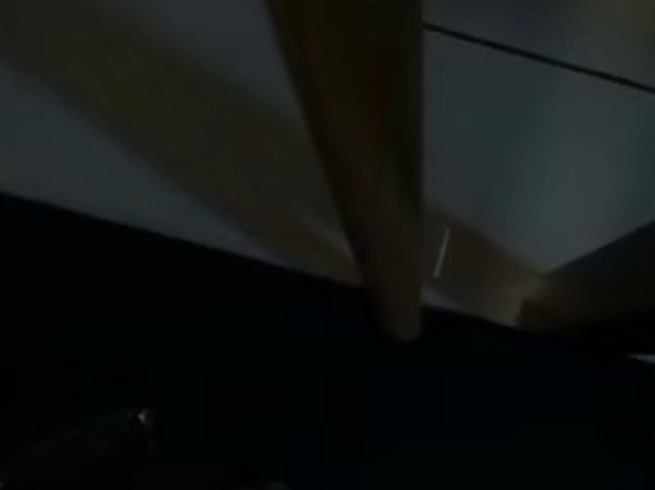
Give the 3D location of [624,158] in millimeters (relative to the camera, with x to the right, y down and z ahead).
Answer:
(197, -58, 651)

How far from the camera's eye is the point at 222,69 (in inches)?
25.88

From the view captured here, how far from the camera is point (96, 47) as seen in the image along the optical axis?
2.171ft

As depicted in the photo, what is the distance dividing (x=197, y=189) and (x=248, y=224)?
4.1cm

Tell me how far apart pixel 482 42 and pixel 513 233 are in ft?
0.417

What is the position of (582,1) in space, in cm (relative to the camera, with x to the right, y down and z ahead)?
(16.7, -15.9, 64.5)

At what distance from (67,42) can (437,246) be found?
0.278 m

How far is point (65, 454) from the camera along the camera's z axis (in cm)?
9.7

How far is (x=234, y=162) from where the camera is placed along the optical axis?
2.159 ft

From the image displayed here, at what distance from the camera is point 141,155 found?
26.03 inches

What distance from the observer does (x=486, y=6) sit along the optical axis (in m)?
0.646

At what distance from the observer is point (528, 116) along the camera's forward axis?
0.652m

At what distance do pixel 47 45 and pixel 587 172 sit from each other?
0.366 metres

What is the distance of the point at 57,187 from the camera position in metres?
0.663

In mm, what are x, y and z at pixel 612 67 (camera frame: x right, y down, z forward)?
(188, -117, 649)

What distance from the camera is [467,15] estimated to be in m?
0.647
